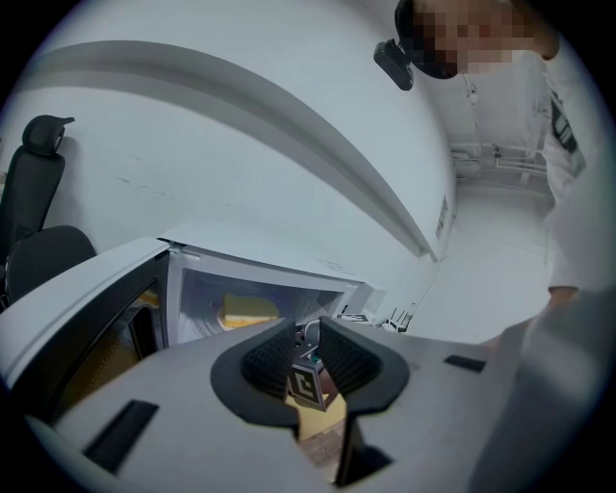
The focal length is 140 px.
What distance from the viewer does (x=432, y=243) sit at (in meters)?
1.52

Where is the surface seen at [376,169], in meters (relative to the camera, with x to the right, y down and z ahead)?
(0.370, -0.413, 0.688)

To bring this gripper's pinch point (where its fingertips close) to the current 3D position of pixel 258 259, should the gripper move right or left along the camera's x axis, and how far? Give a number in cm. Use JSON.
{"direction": "left", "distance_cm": 7.6}

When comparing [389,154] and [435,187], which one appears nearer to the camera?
[389,154]

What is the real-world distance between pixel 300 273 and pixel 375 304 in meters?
0.23

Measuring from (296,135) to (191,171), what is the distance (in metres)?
0.49

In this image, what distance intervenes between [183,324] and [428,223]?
1915 mm

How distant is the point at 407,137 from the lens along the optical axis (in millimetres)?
796

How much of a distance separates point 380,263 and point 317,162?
99.7 cm

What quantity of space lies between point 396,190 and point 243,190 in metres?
0.89

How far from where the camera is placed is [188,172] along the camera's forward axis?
1.394ft

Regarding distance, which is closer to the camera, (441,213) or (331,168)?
(331,168)

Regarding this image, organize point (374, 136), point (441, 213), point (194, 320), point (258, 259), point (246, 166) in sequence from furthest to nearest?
point (441, 213) > point (374, 136) > point (246, 166) > point (194, 320) > point (258, 259)

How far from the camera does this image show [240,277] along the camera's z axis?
0.18 metres

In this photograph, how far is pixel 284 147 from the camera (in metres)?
0.59

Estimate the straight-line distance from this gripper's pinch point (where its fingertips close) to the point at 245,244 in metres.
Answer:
0.18

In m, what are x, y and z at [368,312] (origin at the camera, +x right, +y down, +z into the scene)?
(0.143, 0.158, 0.315)

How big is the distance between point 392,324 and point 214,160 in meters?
2.28

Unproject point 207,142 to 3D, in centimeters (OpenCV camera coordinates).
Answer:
(-39.4, -41.0, 42.8)

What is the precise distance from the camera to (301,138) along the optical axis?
2.013 ft

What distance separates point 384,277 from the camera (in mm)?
1326

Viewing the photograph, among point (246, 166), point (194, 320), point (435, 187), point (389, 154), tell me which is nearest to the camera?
point (194, 320)

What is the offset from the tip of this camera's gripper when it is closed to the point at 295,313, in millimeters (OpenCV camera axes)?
(-45, 139, 283)

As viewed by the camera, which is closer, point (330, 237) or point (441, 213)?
point (330, 237)

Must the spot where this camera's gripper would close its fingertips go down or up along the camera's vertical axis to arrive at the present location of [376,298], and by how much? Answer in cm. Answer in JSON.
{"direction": "down", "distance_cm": 7.1}

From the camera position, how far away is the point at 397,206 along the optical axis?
98.4 centimetres

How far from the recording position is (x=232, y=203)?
0.54 metres
